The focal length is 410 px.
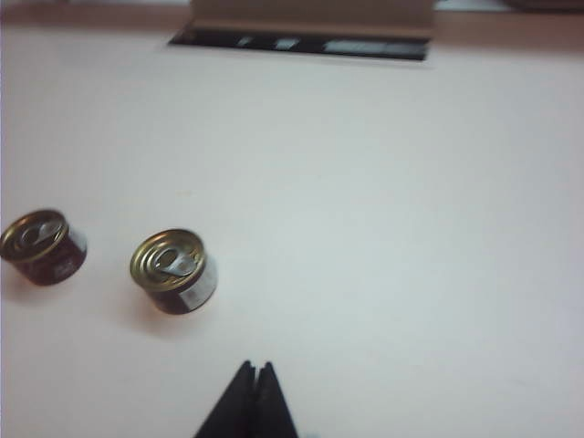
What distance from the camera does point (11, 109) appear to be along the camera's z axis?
1.815 ft

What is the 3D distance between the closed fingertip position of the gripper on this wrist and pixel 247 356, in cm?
19.9

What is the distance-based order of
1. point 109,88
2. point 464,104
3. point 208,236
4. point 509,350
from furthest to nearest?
point 109,88, point 464,104, point 208,236, point 509,350

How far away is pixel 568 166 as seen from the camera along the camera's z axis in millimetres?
363

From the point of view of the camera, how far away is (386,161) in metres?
0.40

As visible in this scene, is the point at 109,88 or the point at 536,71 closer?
the point at 536,71

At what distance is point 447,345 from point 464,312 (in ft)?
0.09

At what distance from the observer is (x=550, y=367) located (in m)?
0.26

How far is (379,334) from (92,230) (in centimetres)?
27.3

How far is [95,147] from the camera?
1.551 feet

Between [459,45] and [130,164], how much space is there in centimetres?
41.7

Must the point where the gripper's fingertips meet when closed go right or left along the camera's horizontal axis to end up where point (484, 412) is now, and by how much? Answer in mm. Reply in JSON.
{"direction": "right", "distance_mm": 119}

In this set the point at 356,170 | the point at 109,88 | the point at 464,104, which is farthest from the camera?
the point at 109,88

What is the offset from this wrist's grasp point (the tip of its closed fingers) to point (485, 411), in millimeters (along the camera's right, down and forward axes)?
(119, 76, 148)

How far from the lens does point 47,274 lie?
0.33 meters

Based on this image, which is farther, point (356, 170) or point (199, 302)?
point (356, 170)

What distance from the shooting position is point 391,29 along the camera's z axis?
0.57 meters

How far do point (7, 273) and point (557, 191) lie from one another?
0.47 meters

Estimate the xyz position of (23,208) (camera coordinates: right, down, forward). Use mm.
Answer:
(-274, -9, 417)

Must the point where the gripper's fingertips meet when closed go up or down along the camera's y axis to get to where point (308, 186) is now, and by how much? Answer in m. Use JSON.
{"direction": "up", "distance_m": 0.066}

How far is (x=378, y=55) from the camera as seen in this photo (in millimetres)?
528

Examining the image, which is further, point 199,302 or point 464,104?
point 464,104

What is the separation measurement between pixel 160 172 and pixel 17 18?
0.63m

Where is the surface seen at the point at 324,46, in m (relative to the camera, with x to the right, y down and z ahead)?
(0.037, -0.231, 0.560)

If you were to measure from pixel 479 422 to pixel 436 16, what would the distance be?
52.3 cm

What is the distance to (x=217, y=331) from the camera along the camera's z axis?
0.30 meters

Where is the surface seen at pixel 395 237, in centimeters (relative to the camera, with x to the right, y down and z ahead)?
(8.0, 1.6, 33.6)
